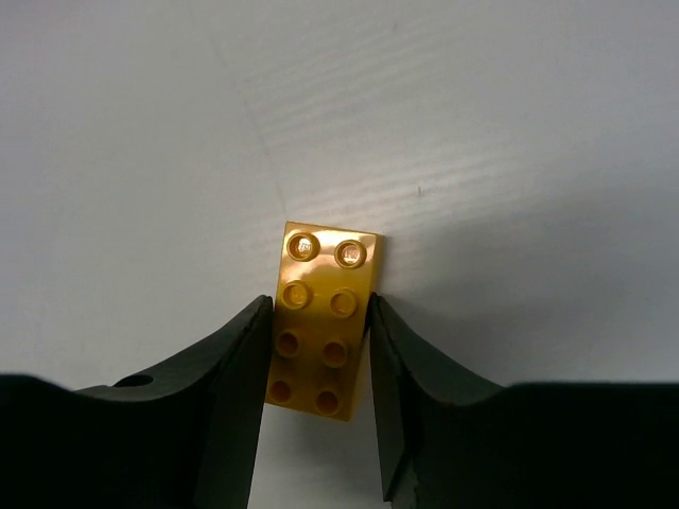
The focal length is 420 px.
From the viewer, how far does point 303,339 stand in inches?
5.53

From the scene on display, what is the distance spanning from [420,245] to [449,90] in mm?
55

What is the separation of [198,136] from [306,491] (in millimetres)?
147

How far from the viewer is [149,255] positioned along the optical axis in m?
0.173

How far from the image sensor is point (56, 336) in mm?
184

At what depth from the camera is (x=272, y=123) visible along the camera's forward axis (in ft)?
0.525

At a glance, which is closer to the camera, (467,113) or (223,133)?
(467,113)

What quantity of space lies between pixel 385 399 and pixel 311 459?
0.273ft

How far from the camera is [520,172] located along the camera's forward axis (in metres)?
0.141

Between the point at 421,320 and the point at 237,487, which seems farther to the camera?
the point at 421,320

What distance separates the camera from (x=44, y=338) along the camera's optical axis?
0.610 ft

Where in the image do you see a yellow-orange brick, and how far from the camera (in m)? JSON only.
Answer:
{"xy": [325, 285], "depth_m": 0.139}

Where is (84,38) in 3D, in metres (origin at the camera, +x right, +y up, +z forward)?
(-0.110, 0.096, 0.177)

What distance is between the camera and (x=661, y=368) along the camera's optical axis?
5.24 inches

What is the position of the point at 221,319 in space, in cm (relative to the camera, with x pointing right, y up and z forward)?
(-4.8, -2.4, 16.6)

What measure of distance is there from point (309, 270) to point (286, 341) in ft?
0.084

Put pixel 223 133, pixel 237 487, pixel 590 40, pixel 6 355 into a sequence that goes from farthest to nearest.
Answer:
pixel 6 355 > pixel 223 133 > pixel 590 40 > pixel 237 487

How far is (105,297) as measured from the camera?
0.178 meters
